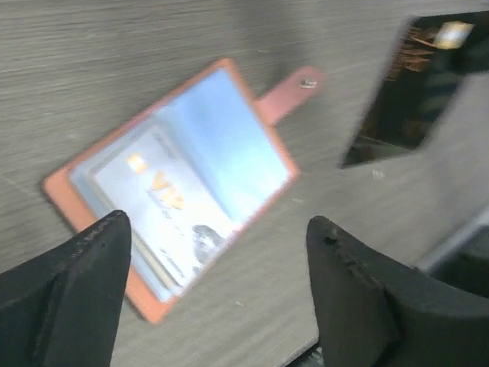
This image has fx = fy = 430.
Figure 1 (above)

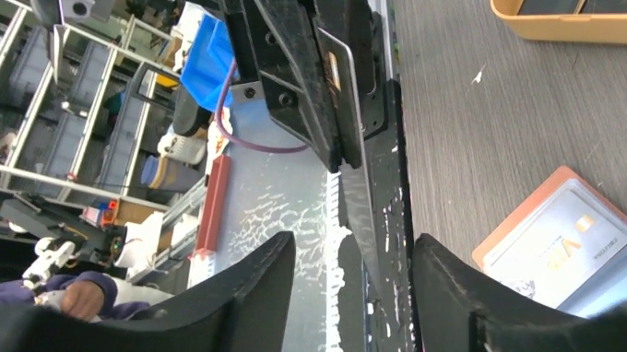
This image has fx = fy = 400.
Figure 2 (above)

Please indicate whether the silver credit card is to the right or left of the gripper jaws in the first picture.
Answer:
left
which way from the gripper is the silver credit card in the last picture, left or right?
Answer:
right
